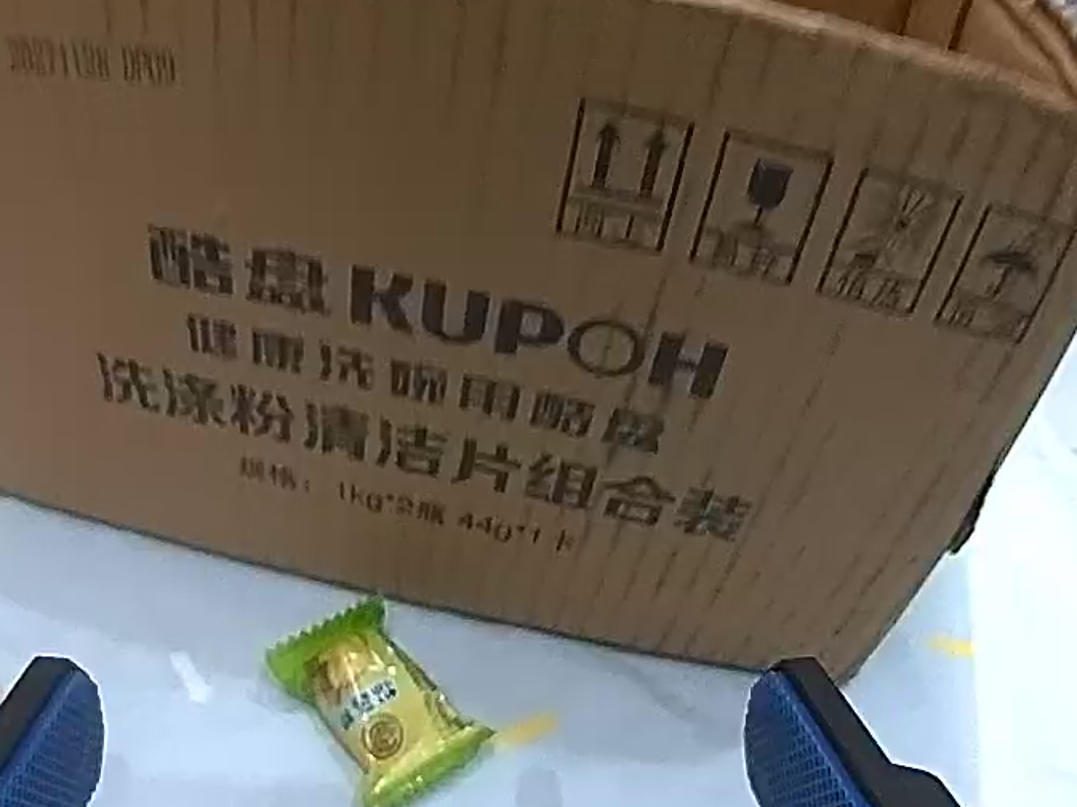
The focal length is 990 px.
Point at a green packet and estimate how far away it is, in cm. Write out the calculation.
Pixel: (370, 689)
Endpoints: (327, 619), (436, 783)
Span in the image = √((436 - 327)² + (783 - 619)²) = 197 px
Real span ≈ 4.2 cm
Distance from the camera = focal length × real span / span in the image = 990 × 4.2 / 197 = 21.1 cm
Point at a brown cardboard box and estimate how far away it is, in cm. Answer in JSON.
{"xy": [485, 220], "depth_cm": 15.3}
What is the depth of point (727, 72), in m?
0.13
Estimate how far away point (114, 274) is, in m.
0.18
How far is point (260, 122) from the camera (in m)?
0.15
